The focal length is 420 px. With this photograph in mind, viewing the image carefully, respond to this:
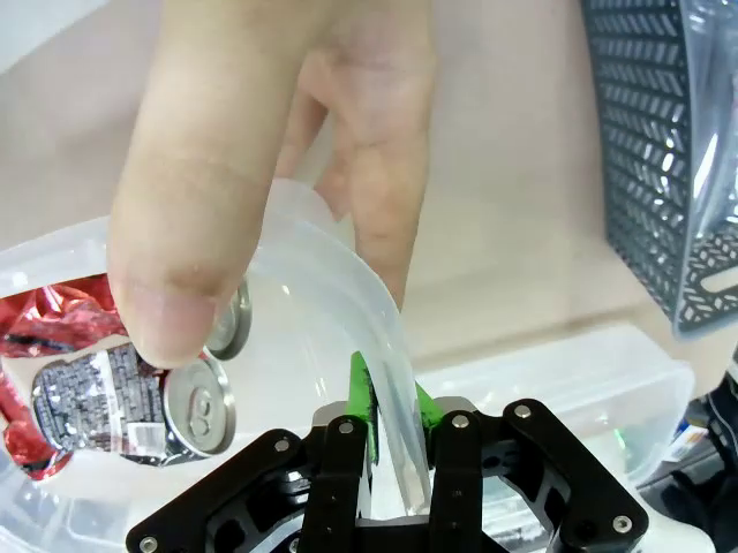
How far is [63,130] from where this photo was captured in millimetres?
257

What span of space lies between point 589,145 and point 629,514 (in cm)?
29.4

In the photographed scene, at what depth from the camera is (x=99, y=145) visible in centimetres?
26.8

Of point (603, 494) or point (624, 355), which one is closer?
point (603, 494)

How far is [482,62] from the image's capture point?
0.834ft

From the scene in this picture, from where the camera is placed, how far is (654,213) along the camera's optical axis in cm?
23.0

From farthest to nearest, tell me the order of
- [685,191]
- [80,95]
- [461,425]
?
[80,95], [685,191], [461,425]

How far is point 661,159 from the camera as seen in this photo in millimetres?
204

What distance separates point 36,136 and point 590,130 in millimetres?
452

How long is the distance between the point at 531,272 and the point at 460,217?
0.282 feet

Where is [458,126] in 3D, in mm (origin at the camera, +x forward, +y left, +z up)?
(278, -64, 113)

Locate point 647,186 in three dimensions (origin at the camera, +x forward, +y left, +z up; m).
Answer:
(0.230, -0.185, 0.066)

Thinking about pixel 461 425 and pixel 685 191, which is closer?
pixel 461 425

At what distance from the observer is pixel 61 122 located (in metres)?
0.253

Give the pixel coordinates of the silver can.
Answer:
(115, 396)

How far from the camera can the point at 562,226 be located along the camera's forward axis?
322 mm

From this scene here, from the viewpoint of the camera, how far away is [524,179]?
300mm

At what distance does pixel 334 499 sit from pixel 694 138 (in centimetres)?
23.6
